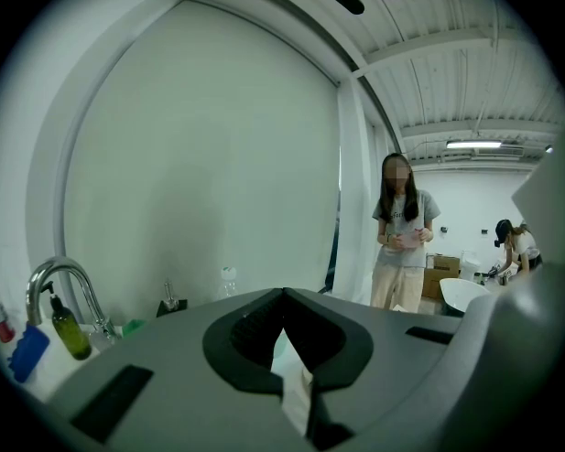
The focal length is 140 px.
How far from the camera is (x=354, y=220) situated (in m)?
1.094

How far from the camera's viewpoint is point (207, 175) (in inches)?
18.72

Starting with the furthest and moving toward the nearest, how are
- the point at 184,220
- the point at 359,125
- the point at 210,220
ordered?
1. the point at 359,125
2. the point at 210,220
3. the point at 184,220

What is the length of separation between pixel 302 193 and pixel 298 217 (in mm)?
152

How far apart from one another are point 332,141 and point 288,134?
0.540m

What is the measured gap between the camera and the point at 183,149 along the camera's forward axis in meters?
0.401

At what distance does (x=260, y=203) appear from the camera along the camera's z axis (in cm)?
65.3

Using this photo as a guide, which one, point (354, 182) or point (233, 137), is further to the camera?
point (354, 182)

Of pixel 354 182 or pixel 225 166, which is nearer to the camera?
pixel 225 166

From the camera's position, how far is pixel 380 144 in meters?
1.667

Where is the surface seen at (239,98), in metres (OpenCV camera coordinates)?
(-0.204, -0.603, 0.495)

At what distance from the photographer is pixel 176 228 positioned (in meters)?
0.424

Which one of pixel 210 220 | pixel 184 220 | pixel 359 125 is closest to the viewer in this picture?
pixel 184 220

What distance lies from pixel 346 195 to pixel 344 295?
36.75 inches

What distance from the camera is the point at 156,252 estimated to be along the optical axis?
38.1 cm

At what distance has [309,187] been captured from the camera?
88.8 cm

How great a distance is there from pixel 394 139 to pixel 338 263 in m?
2.866

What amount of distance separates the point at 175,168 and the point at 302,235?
2.491ft

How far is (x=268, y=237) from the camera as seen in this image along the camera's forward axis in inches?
27.97

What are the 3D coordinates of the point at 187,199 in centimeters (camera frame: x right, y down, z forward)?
(-34.6, -9.7, 44.0)

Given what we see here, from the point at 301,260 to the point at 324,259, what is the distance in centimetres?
30.5

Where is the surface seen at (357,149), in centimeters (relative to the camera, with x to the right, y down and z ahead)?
(65.3, -66.3, 102.1)

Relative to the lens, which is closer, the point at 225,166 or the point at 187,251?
the point at 187,251
